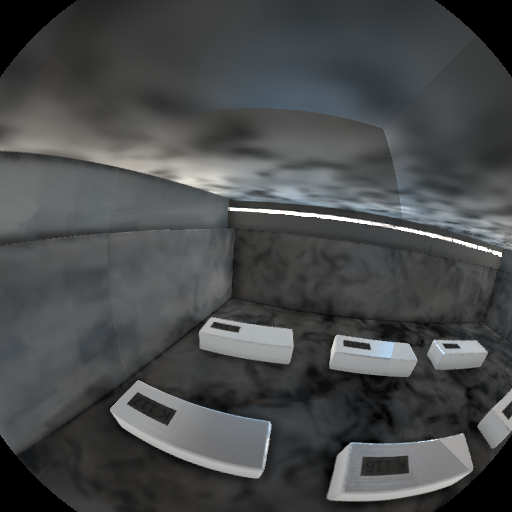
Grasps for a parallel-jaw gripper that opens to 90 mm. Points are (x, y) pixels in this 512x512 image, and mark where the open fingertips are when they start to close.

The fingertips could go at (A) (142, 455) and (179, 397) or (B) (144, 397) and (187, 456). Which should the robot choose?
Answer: A

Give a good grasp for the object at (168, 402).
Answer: [[169, 473], [206, 403]]

